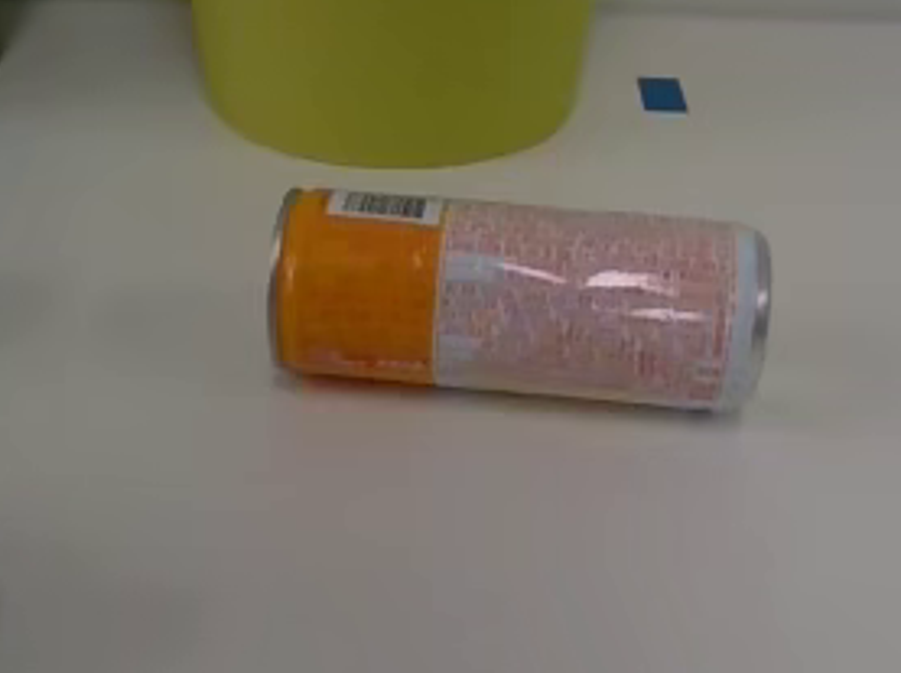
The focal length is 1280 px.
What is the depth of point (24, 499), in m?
0.324
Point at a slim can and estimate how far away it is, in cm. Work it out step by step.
Position in the image: (515, 294)
Opposite edges: (272, 280), (768, 322)
Apparent span = √((768 − 272)² + (322 − 280)²) = 498 px
Physical span ≈ 13.1 cm
Depth = focal length × physical span ÷ apparent span = 1280 × 13.1 ÷ 498 = 33.7 cm
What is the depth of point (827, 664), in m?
0.288
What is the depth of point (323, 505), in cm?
32.7
